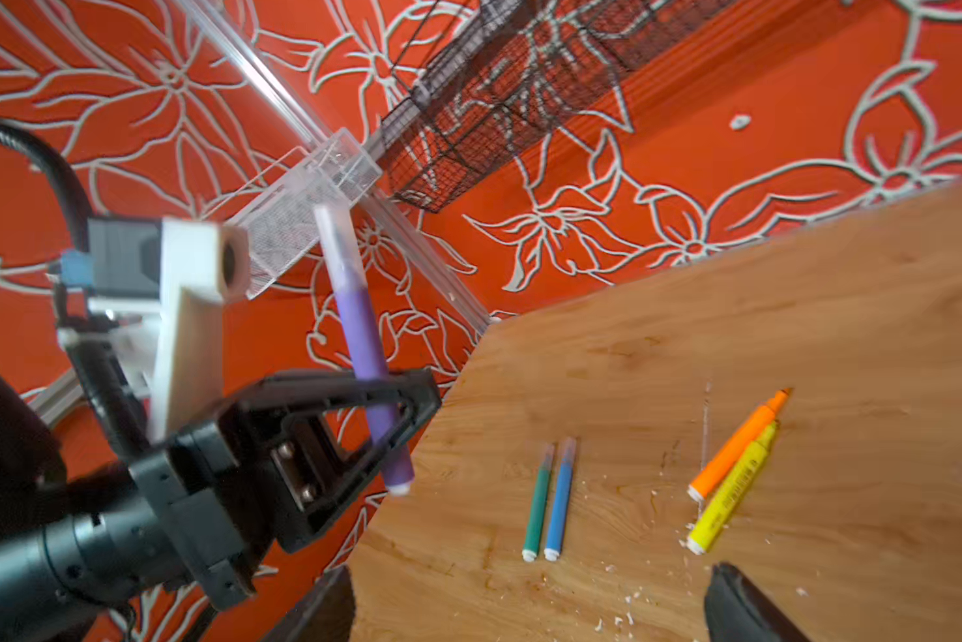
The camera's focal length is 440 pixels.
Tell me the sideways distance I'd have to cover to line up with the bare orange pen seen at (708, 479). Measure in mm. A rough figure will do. right 155
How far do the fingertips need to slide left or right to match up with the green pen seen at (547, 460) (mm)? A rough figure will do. right 25
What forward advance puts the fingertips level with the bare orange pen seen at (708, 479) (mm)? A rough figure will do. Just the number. 219
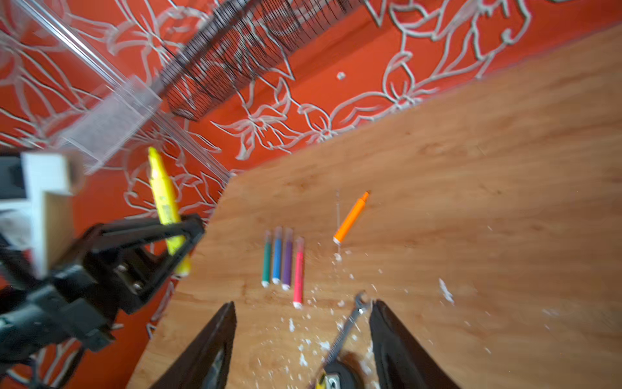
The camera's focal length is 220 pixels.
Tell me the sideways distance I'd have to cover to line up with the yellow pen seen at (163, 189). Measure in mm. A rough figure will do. left 124
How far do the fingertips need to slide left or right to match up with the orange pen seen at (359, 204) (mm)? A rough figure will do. right 118
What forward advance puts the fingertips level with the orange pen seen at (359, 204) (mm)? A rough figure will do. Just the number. 319
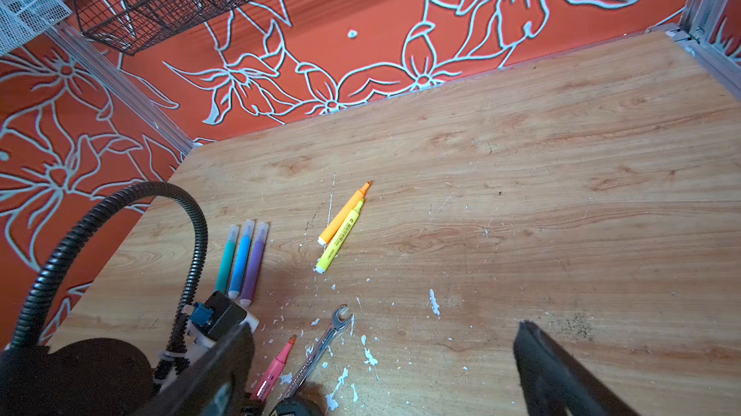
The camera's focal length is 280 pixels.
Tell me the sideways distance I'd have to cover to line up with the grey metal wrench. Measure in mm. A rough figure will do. left 51
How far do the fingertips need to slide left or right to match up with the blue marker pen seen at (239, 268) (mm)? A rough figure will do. left 229
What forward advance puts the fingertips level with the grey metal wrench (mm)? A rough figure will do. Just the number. 166
